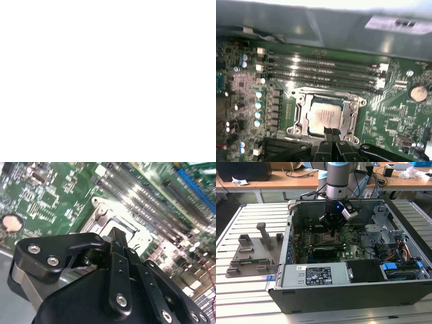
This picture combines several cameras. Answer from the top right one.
Q: What's the actual width across the coin battery located at <418, 92>? Answer in a sentence.
A: My estimate is 0.8 inches.
Q: Find the depth of the coin battery located at <418, 92>. Tell me briefly.
A: 6.6 inches.
Q: What's the 3D distance the cpu located at <323, 116> to the coin battery located at <418, 92>? Answer in a sentence.
A: The distance is about 4.9 inches.
